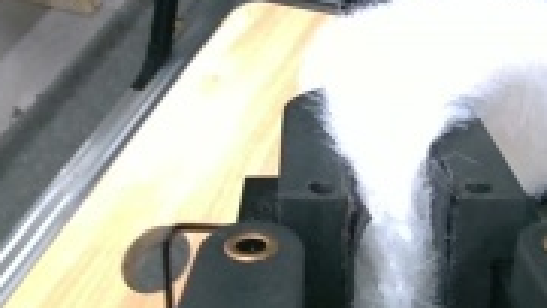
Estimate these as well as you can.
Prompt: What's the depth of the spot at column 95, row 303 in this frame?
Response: 44.5 centimetres

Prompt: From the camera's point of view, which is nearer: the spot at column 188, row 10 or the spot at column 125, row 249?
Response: the spot at column 125, row 249

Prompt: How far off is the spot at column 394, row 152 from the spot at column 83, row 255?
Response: 41.5 centimetres

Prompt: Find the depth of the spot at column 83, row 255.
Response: 47.2 centimetres

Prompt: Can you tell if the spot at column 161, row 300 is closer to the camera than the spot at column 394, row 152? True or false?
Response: false

